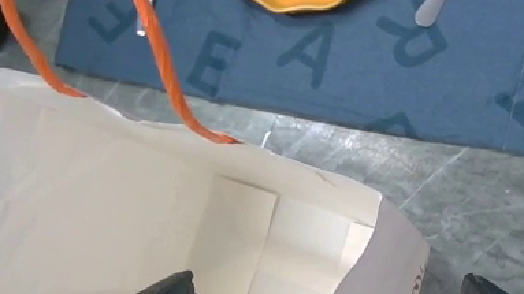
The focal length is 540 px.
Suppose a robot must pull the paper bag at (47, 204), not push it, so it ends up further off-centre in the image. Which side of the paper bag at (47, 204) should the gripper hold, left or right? Left
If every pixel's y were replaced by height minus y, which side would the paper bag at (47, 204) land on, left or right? Left
